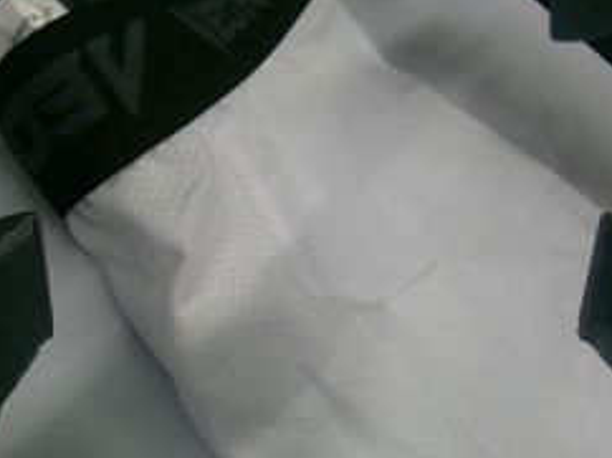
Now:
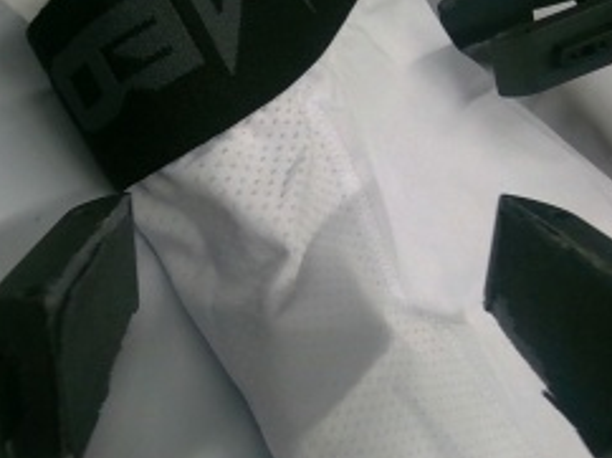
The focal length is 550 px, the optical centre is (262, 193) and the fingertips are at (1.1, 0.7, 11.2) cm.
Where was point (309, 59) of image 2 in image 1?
[215, 96]
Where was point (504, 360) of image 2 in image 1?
[425, 339]
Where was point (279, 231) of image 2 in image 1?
[176, 238]
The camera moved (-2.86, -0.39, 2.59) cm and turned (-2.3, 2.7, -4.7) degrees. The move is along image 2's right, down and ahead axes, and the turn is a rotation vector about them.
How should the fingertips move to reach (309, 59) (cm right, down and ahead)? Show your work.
Match in image 1: (215, 96)
Lens distortion: small
Without the rotation = (215, 96) rotated by (2.3, -2.7, 4.7) degrees = (197, 68)
Parallax in x = 197 - 309 = -112 px
Pixels from centre = 197 - 262 = -65 px
Depth = (focal length · move right - pixels from centre · move ahead) / parallax = (550 · (-2.86) - (-65) · 2.59) / (-112) = (-1573 - (-168.35)) / (-112) = -1404.65 / (-112) = 12.5 cm
Right of the camera = (x - centre x) · depth / focal length = (309 - 262) · 12.5 / 550 = 1.1 cm
Down from the camera = (y - centre y) · depth / focal length = (59 - 193) · 12.5 / 550 = -3.0 cm
From the fingertips = (right, down, depth) - fingertips = (1.1, -3.0, 12.5) - (1.1, 0.7, 11.2) = (0.0, -3.7, 1.3) cm
If I closed now, would that point be between the fingertips? no
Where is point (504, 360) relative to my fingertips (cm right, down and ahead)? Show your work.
Match in image 1: (425, 339)
Lens distortion: small
Without the rotation = (425, 339) rotated by (2.3, -2.7, 4.7) degrees = (384, 325)
Parallax in x = 384 - 504 = -120 px
Pixels from centre = 384 - 262 = 122 px
Depth = (focal length · move right - pixels from centre · move ahead) / parallax = (550 · (-2.86) - 122 · 2.59) / (-120) = (-1573 - 315.98) / (-120) = -1888.98 / (-120) = 15.7 cm
Right of the camera = (x - centre x) · depth / focal length = (504 - 262) · 15.7 / 550 = 6.9 cm
Down from the camera = (y - centre y) · depth / focal length = (360 - 193) · 15.7 / 550 = 4.8 cm
From the fingertips = (right, down, depth) - fingertips = (6.9, 4.8, 15.7) - (1.1, 0.7, 11.2) = (5.8, 4.1, 4.5) cm
If I closed now, would that point be between the fingertips? no
